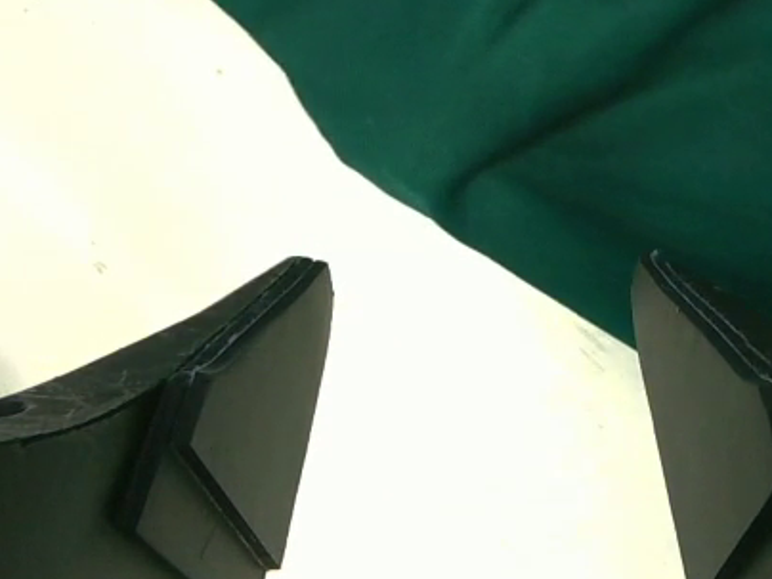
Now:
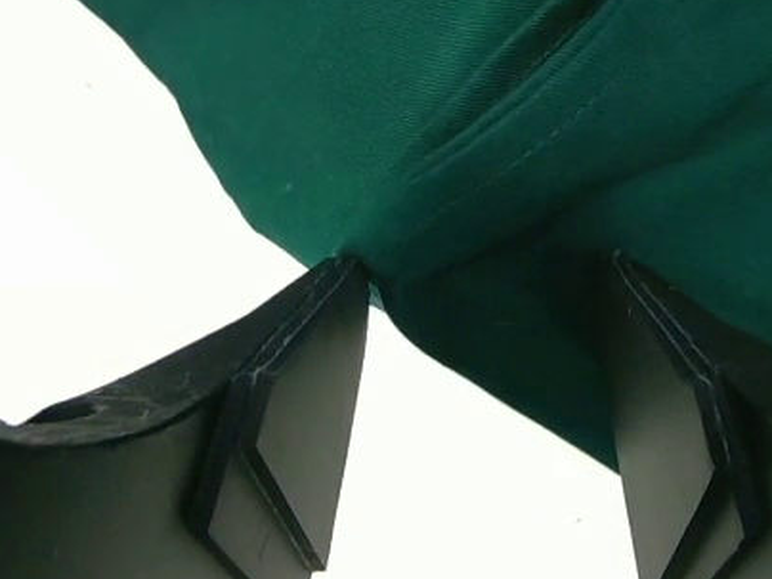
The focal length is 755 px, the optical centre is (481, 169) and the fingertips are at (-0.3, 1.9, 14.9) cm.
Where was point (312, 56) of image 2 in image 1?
[387, 27]
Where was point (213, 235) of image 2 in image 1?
[310, 173]
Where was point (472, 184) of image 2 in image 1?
[489, 107]
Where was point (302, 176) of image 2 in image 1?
[379, 113]
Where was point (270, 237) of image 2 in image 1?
[352, 166]
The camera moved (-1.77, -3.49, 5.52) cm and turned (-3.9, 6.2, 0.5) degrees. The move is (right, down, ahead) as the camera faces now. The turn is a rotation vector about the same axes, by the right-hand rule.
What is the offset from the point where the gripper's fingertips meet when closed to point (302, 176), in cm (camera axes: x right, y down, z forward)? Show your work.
Same point in image 1: (379, 113)
Lens distortion: small
Without the rotation = (379, 113) rotated by (3.9, -6.2, -0.5) degrees = (292, 60)
Parallax in y = 60 - 176 = -116 px
Pixels from centre = 60 - 169 = -109 px
Depth = (focal length * move down - pixels from centre * move ahead) / parallax = (755 * (-3.49) - (-109) * 5.52) / (-116) = (-2634.95 - (-601.68)) / (-116) = -2033.27 / (-116) = 17.5 cm
Right of the camera = (x - centre x) * depth / focal length = (302 - 481) * 17.5 / 755 = -4.1 cm
Down from the camera = (y - centre y) * depth / focal length = (176 - 169) * 17.5 / 755 = 0.2 cm
Offset = (right, down, depth) - fingertips = (-4.1, 0.2, 17.5) - (-0.3, 1.9, 14.9) = (-3.8, -1.7, 2.6) cm
Between the fingers? no
